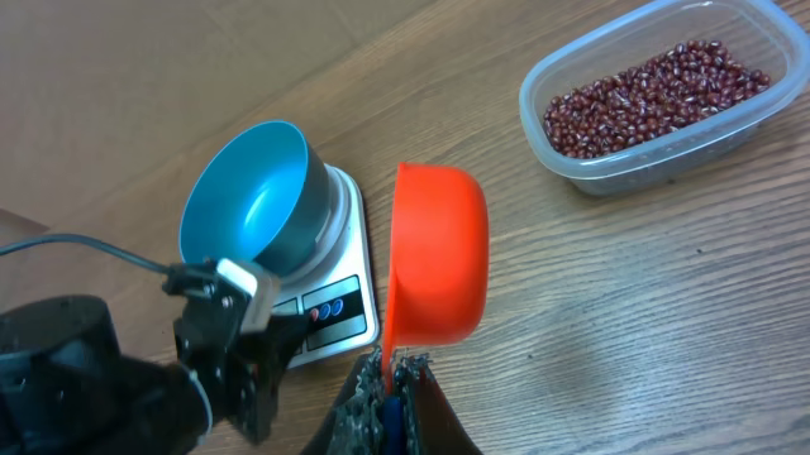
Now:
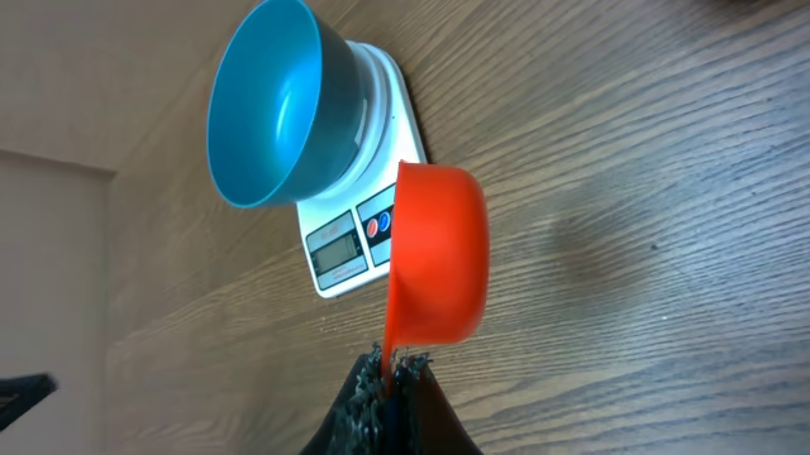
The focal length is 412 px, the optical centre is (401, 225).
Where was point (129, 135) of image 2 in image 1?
[81, 196]
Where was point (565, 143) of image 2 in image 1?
hidden
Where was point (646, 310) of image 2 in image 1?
[522, 406]
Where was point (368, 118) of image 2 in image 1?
[330, 223]
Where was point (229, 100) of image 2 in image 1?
[212, 187]
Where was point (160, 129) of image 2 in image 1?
[117, 196]
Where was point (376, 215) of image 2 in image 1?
[318, 306]
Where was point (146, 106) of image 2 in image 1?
[111, 174]
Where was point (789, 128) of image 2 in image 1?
[615, 282]
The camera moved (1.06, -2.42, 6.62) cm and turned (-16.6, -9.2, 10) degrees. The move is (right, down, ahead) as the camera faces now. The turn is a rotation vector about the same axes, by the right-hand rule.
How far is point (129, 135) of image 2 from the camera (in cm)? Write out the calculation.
In image 1: (81, 196)
Lens distortion: small
Corrected for the turn = (81, 196) rotated by (16.6, 9.2, -10) degrees = (155, 129)
Shift in x = 155 - 129 = 26 px
Pixels from centre = 155 - 401 = -246 px
Depth = (focal length * move right - pixels from centre * move ahead) / shift = (412 * 1.06 - (-246) * 6.62) / 26 = (436.72 - (-1628.52)) / 26 = 2065.24 / 26 = 79.4 cm
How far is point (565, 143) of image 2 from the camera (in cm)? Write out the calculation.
In image 1: hidden, so can't triangulate
Depth by eye: about 26.4 cm
